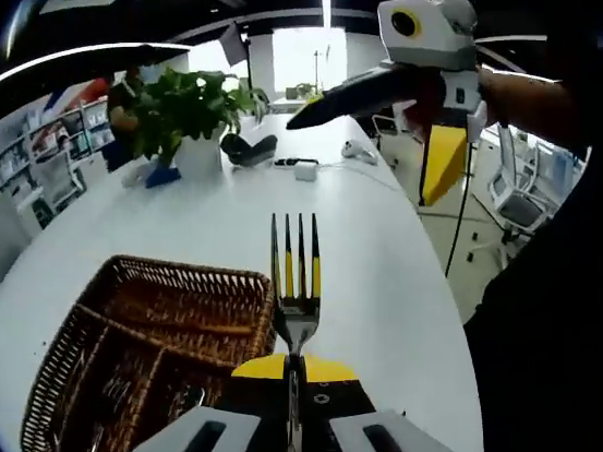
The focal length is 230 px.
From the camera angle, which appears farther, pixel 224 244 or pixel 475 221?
pixel 475 221

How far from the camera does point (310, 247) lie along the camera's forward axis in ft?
1.112

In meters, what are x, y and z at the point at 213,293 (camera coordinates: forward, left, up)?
(0.252, 0.105, -0.079)

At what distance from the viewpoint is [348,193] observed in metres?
0.478

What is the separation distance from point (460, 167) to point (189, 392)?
270 millimetres

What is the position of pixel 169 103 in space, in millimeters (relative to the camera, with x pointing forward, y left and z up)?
(418, 303, 294)

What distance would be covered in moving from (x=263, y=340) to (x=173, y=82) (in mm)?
591

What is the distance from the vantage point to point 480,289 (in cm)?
107.9

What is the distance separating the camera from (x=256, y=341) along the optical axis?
162 millimetres

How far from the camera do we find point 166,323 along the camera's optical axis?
0.706 ft

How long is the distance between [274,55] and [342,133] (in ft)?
14.586

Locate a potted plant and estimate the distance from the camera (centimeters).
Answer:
[191, 107], 43.8 centimeters

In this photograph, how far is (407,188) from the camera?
2176 millimetres

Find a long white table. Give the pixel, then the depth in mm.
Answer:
[371,265], 304 mm

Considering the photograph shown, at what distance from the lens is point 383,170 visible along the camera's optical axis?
1.949 ft

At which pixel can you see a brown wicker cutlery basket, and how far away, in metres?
[191,272], 0.235 metres

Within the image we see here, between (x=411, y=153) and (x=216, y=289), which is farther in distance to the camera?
(x=411, y=153)

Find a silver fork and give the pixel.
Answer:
[297, 318]

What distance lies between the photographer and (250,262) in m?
0.313

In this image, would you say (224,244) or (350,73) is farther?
(350,73)

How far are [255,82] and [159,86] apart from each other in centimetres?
483.3
